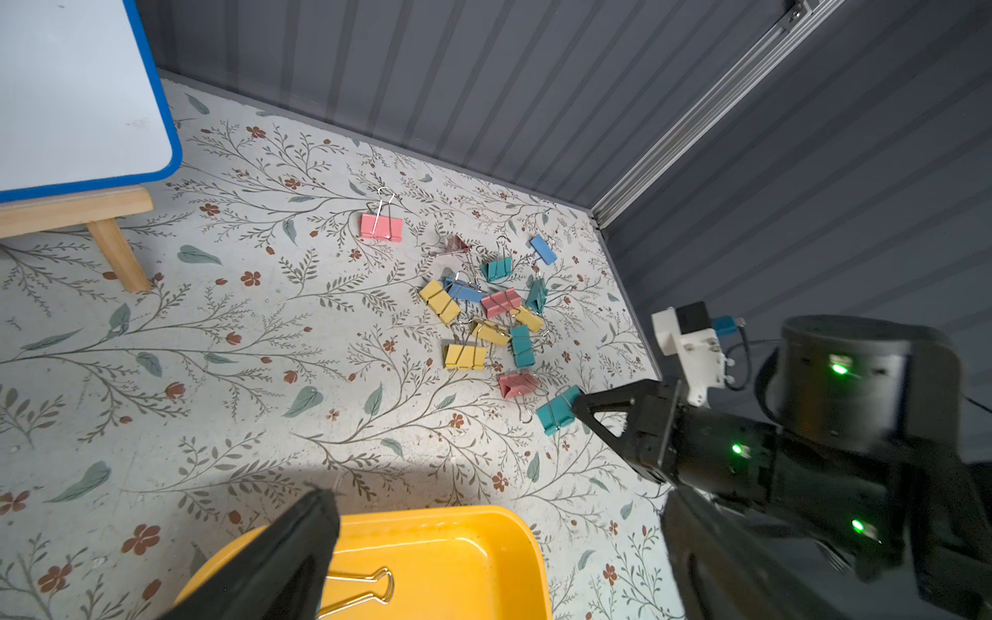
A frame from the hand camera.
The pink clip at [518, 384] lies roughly 34.6 centimetres from the fingertips.
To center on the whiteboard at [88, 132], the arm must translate left.
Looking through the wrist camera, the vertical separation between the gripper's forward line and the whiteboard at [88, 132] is 8.2 centimetres up.
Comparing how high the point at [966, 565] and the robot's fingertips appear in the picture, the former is lower.
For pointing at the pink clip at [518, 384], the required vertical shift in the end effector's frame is down.
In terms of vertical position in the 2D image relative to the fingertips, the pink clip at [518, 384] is further up.
